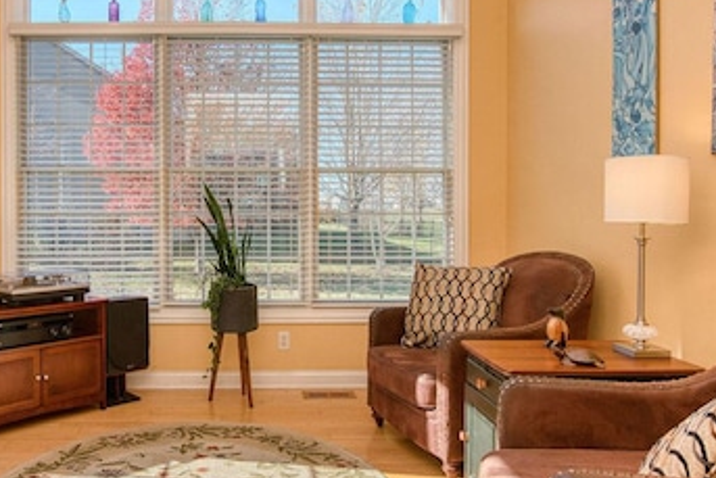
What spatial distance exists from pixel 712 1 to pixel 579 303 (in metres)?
1.32

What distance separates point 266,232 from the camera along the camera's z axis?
408 centimetres

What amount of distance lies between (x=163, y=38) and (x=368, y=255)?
1951 mm

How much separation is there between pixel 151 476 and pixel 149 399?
114cm

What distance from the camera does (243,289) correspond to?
3612 millimetres

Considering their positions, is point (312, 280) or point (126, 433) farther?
point (312, 280)

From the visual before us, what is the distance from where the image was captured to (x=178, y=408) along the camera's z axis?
142 inches

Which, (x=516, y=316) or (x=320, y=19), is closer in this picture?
(x=516, y=316)

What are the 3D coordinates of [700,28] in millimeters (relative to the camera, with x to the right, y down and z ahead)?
(1233, -782, 2512)

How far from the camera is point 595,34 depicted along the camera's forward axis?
320 centimetres

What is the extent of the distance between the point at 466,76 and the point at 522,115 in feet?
1.55

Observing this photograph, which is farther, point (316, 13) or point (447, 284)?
point (316, 13)

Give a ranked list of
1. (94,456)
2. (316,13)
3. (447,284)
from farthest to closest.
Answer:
(316,13)
(447,284)
(94,456)

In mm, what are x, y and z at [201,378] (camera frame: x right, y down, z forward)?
(-1037, 915, 3994)

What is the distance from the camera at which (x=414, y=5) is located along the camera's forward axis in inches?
165

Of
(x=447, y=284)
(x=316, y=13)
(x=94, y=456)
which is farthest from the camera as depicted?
(x=316, y=13)

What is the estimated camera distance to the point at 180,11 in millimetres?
3913

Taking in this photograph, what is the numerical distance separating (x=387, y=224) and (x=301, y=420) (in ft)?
4.63

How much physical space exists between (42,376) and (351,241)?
2.07m

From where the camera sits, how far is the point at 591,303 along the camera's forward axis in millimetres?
3133

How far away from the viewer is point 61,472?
2.63 meters

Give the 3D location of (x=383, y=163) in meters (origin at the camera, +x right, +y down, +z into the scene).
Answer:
(0.14, -0.50, 4.19)

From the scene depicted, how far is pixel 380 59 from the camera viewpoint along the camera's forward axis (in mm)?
4147
